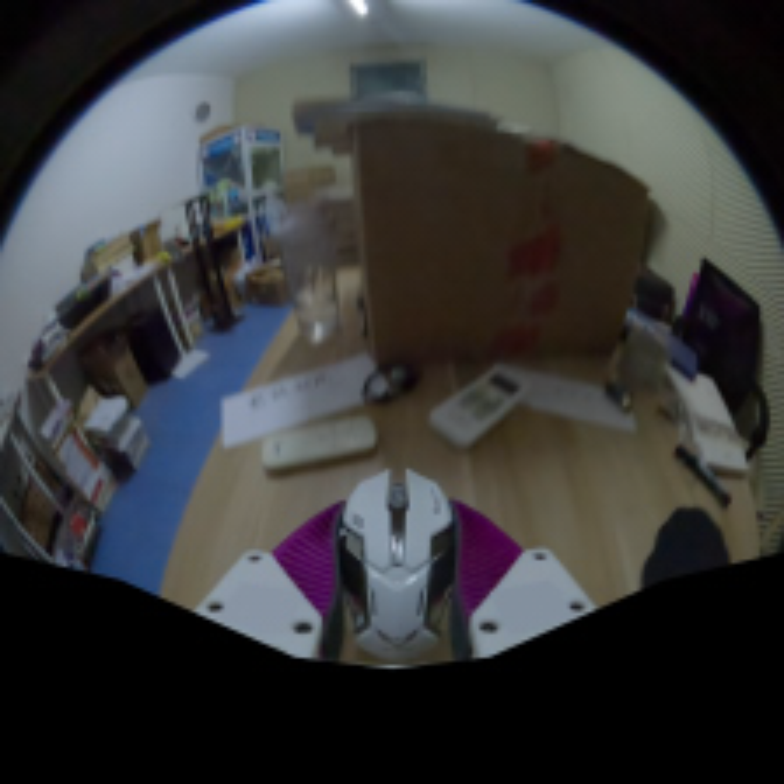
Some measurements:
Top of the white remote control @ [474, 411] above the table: 0.7 inches
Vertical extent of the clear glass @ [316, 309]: 4.4 inches
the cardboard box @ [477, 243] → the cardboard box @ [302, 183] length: 118.4 inches
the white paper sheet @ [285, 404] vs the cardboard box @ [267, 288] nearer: the white paper sheet
